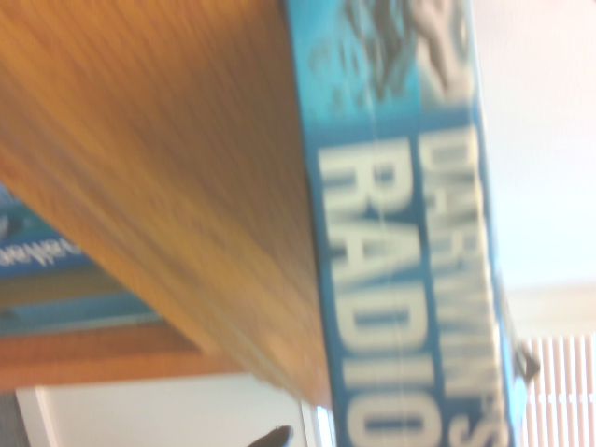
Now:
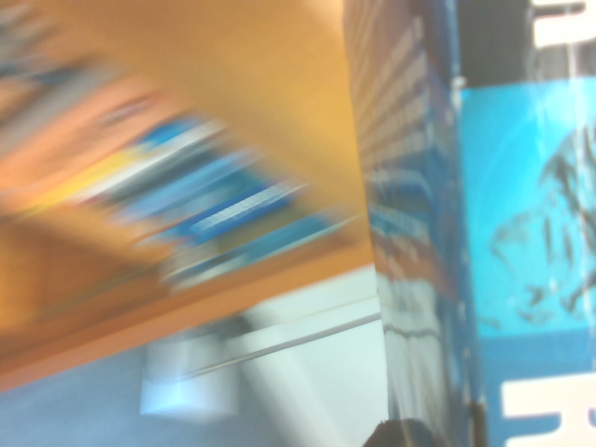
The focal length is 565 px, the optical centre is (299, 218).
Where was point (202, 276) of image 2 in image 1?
out of view
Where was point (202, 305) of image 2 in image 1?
out of view
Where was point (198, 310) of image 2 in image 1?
out of view
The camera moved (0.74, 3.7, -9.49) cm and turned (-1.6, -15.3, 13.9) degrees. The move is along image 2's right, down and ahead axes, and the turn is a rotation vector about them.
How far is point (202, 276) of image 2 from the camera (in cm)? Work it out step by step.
Same point in image 1: out of view, so can't triangulate
Estimated depth ≈ 46.9 cm
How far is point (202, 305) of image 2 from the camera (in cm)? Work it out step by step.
Same point in image 1: out of view, so can't triangulate
Estimated depth ≈ 46.1 cm
